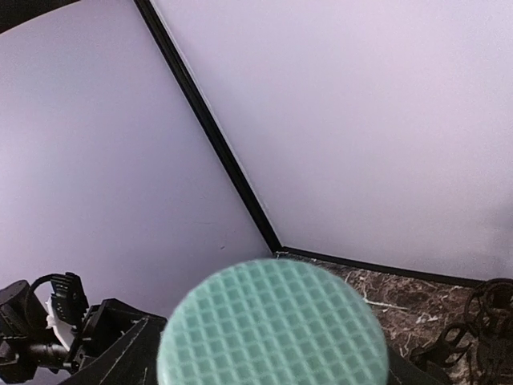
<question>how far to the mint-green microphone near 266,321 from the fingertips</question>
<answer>I estimate 3.6cm.</answer>
